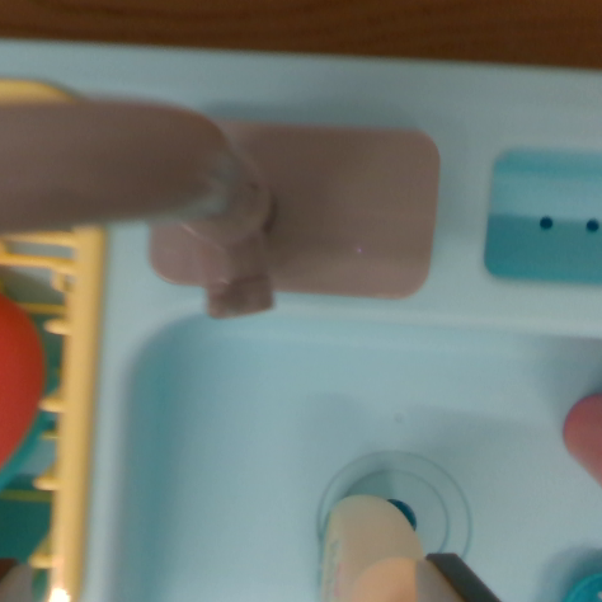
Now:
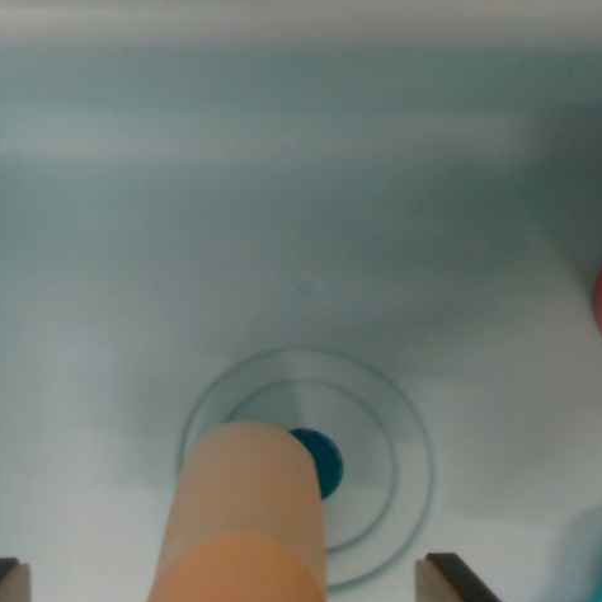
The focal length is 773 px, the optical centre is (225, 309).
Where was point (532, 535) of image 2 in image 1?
[528, 564]
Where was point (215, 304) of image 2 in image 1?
[344, 424]
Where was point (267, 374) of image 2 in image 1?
[373, 465]
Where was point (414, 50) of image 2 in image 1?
[478, 329]
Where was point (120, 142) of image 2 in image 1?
[292, 330]
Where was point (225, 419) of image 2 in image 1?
[347, 492]
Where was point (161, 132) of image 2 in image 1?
[317, 326]
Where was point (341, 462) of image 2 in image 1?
[416, 519]
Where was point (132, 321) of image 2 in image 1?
[294, 433]
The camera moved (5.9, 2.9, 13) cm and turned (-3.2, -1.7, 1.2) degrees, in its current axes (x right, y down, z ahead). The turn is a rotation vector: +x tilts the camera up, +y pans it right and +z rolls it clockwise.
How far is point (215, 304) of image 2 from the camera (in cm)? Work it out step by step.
Same point in image 1: (344, 424)
Lens distortion: small
Corrected for the turn = (344, 424) rotated by (3.2, 1.7, -1.2) degrees = (369, 378)
Parallax in x = 369 - 215 = 154 px
Pixels from centre = 369 - 225 = 144 px
Depth = (focal length · move right - pixels from centre · move ahead) / parallax = (773 · 5.9 - 144 · 13) / 154 = (4560.7 - 1872) / 154 = 2688.7 / 154 = 17.5 cm
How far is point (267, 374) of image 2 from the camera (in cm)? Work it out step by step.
Same point in image 1: (373, 465)
Lens distortion: small
Corrected for the turn = (373, 465) rotated by (3.2, 1.7, -1.2) degrees = (398, 418)
Parallax in x = 398 - 267 = 131 px
Pixels from centre = 398 - 225 = 173 px
Depth = (focal length · move right - pixels from centre · move ahead) / parallax = (773 · 5.9 - 173 · 13) / 131 = (4560.7 - 2249) / 131 = 2311.7 / 131 = 17.6 cm
